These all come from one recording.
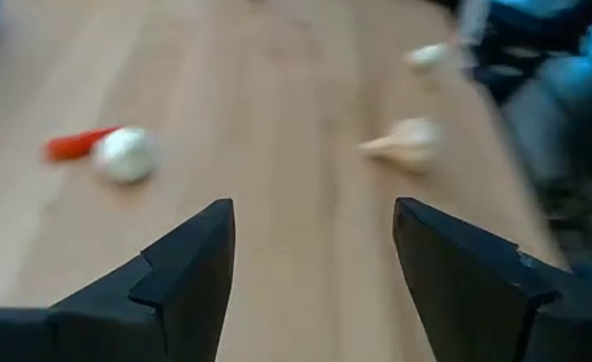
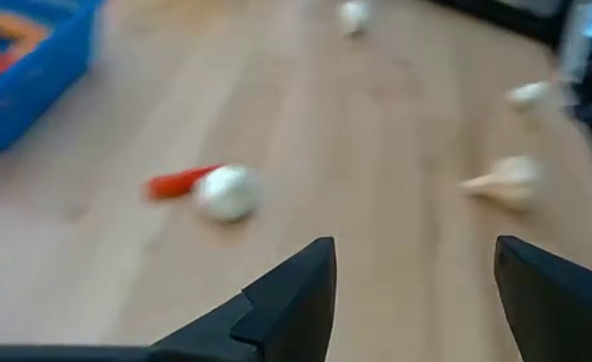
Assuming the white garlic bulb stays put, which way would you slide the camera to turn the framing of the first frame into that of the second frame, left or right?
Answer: Left
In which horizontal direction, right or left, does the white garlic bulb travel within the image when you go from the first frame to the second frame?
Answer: Right
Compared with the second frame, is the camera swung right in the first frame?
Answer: Yes
